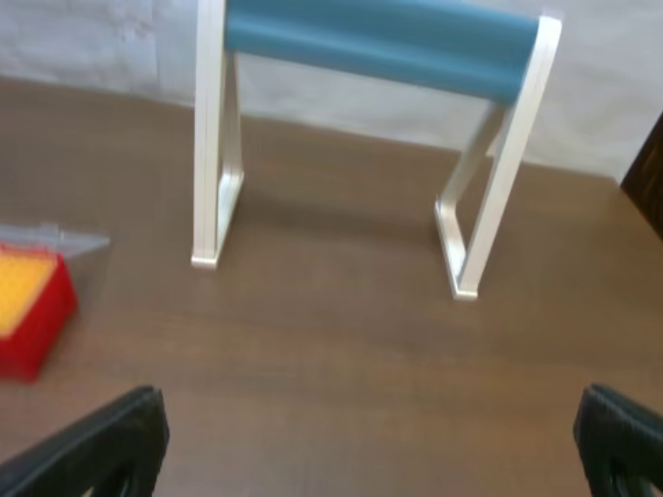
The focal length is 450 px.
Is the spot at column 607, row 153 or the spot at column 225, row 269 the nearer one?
Between the spot at column 607, row 153 and the spot at column 225, row 269, the one that comes first in depth is the spot at column 225, row 269.

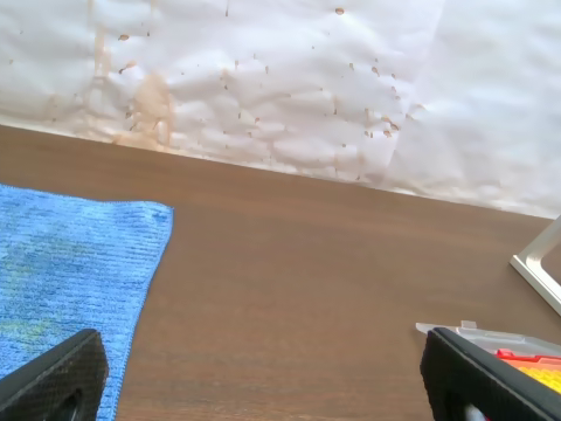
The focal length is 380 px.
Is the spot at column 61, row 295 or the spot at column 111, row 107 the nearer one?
Between the spot at column 61, row 295 and the spot at column 111, row 107, the one that comes first in depth is the spot at column 61, row 295.

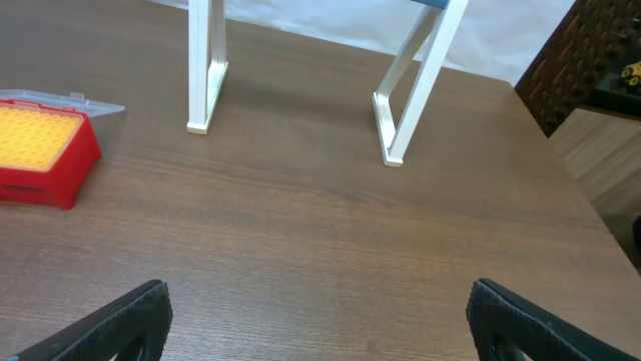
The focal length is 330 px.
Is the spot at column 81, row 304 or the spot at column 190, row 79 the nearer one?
Between the spot at column 81, row 304 and the spot at column 190, row 79, the one that comes first in depth is the spot at column 81, row 304.

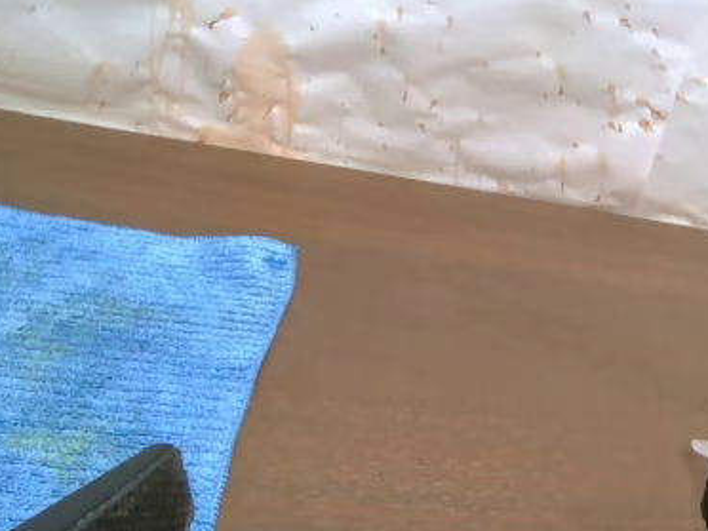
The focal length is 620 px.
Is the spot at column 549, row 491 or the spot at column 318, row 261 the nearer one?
Between the spot at column 549, row 491 and the spot at column 318, row 261, the one that comes first in depth is the spot at column 549, row 491.

